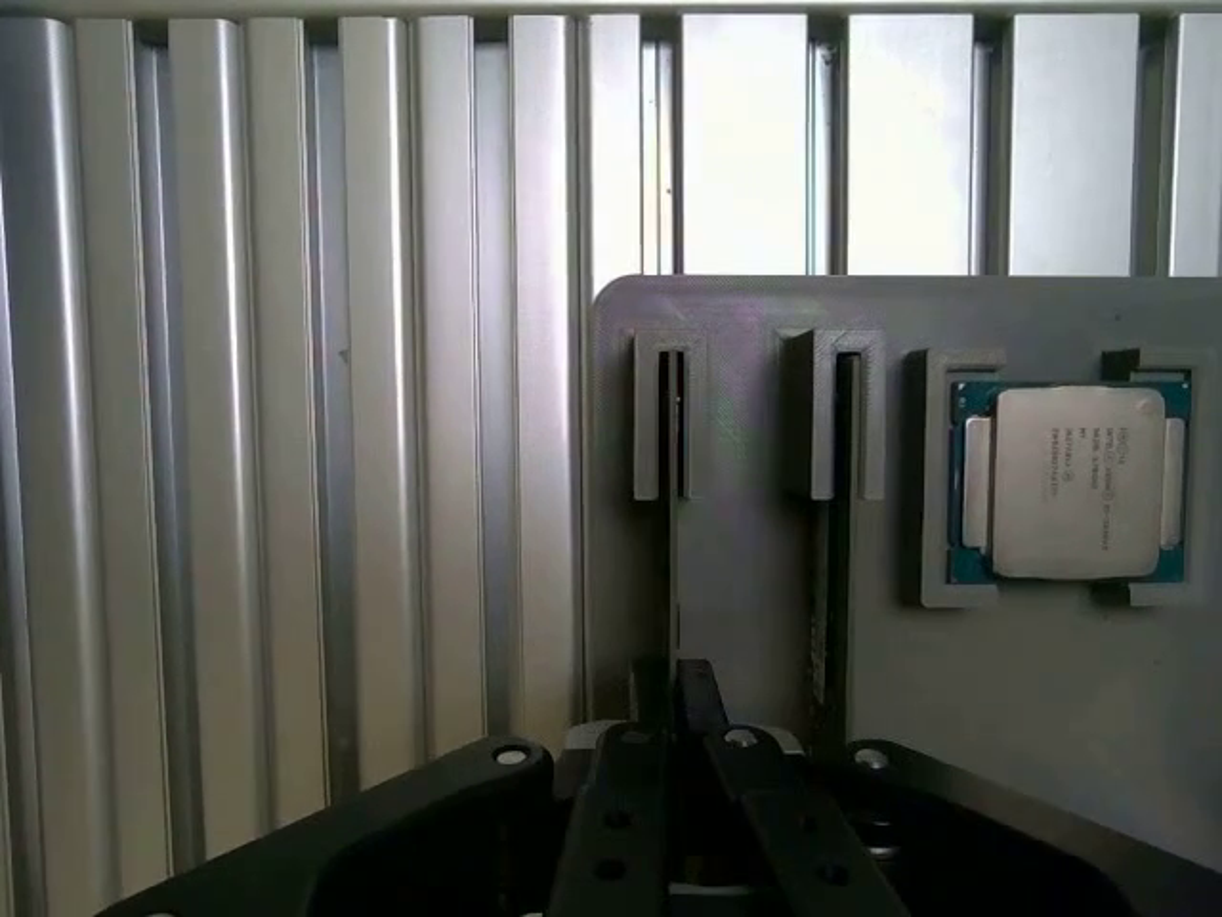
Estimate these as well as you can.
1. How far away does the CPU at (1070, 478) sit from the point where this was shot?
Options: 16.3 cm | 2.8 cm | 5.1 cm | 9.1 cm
16.3 cm
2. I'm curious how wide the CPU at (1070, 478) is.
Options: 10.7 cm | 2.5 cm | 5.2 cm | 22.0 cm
5.2 cm
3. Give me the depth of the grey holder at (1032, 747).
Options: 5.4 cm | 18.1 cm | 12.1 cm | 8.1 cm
18.1 cm
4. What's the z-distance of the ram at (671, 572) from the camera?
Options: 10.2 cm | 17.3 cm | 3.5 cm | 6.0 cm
17.3 cm
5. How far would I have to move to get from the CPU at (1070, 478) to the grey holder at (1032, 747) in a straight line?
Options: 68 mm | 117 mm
68 mm
